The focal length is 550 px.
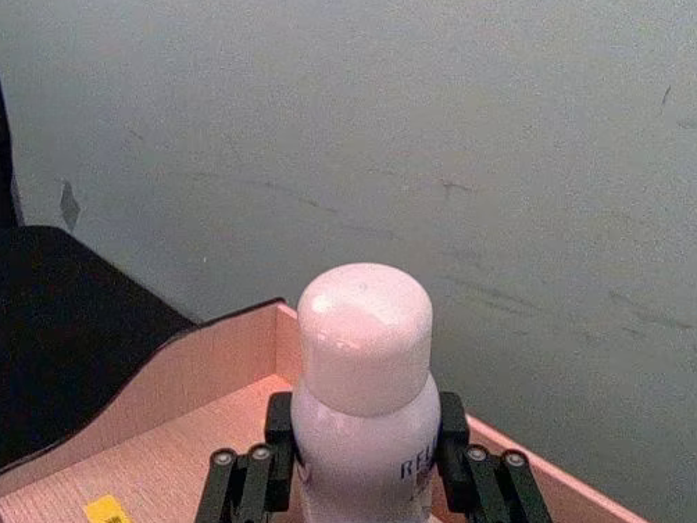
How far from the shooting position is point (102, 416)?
0.962ft

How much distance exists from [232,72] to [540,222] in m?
0.286

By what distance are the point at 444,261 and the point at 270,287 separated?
0.195 metres

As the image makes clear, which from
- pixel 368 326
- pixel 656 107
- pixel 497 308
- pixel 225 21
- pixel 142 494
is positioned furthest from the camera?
pixel 225 21

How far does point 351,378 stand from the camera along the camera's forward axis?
126mm

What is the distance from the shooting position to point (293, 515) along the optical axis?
252 mm

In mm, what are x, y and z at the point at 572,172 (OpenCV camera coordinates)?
(118, -47, 287)

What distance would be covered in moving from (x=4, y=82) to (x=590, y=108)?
2.879 feet

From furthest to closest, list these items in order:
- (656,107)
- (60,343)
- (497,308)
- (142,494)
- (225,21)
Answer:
(60,343) → (225,21) → (497,308) → (142,494) → (656,107)

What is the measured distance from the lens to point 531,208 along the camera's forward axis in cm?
30.8

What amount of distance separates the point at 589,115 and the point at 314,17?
0.203 meters

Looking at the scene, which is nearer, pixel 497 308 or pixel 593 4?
pixel 593 4

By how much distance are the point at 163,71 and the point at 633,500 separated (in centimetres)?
51.4

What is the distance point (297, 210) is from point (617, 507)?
0.984 ft

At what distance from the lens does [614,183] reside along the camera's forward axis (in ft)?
0.901

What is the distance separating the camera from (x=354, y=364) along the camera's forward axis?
0.124m

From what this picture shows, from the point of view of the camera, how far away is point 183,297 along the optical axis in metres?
0.612

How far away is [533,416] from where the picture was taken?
13.55 inches

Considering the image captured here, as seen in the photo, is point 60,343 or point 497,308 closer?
point 497,308

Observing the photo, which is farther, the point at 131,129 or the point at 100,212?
the point at 100,212

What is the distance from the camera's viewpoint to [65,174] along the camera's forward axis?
75.0 cm

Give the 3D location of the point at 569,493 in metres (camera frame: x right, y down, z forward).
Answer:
(0.092, 0.097, 0.232)

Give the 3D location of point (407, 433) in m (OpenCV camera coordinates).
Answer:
(0.014, 0.042, 0.136)
